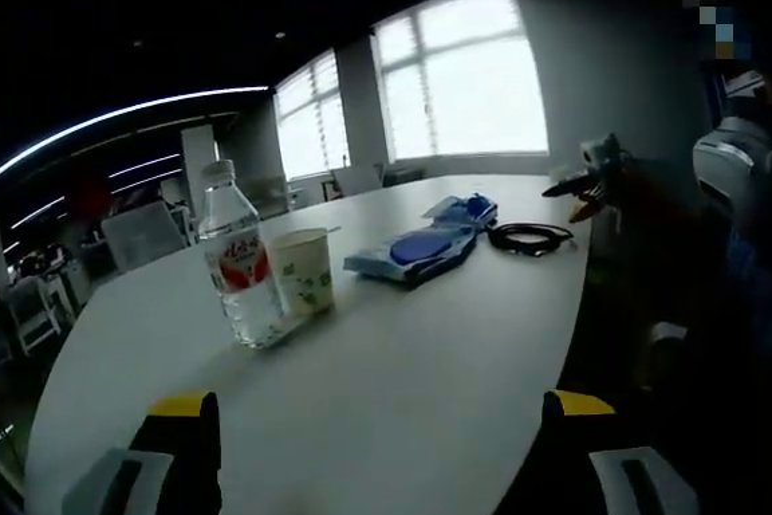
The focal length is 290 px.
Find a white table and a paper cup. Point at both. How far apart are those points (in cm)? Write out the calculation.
White table: pixel (406, 368), depth ≈ 20.9 cm
Paper cup: pixel (302, 272), depth ≈ 27.8 cm
Offset across the image ≈ 12.4 cm
Depth offset = 27.8 - 20.9 = 6.9 cm
Straight-line distance = √(offset across the image² + depth offset²) = √(12.4² + 6.9²) = 14.2 cm
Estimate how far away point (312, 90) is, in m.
3.623
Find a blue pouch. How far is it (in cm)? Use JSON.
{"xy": [460, 209], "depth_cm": 52.5}
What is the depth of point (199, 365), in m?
0.229
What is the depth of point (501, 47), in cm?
185.5
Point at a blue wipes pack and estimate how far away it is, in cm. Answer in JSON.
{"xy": [404, 252], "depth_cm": 40.7}
